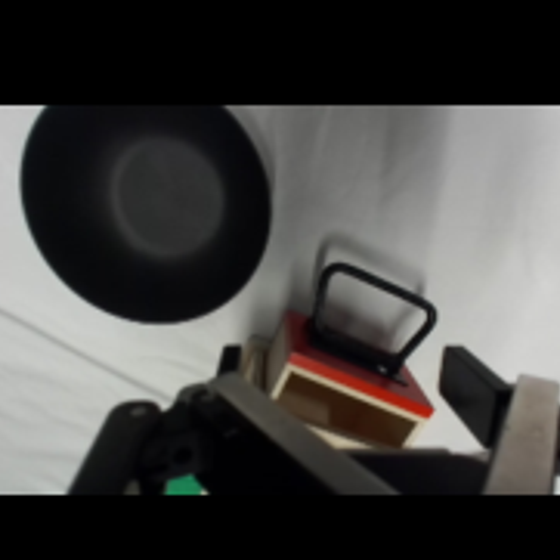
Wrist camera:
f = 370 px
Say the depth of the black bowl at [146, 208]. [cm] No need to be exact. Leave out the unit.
33
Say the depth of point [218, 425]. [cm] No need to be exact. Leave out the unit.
10
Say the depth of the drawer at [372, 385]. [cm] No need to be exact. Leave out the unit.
27
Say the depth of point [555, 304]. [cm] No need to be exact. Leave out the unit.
36
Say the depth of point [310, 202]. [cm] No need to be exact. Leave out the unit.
33
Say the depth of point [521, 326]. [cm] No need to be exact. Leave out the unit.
36
